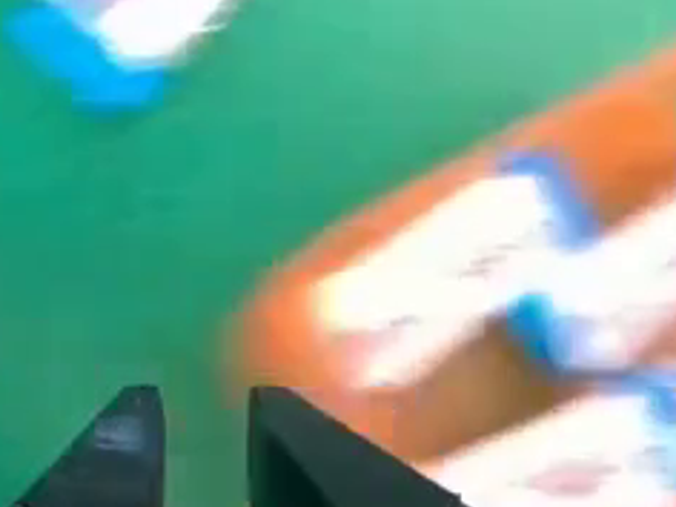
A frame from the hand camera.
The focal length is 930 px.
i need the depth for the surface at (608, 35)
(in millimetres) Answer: Approximately 300 millimetres.
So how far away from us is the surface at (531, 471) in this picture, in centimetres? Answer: Roughly 24.2 centimetres from the viewpoint.
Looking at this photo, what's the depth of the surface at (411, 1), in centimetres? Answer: Depth: 27.1 centimetres.
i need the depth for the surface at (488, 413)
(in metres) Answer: It's about 0.250 metres away.
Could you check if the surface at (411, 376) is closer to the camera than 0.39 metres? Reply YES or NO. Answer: YES.
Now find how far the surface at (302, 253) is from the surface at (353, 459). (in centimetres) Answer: I get 15.5 centimetres.
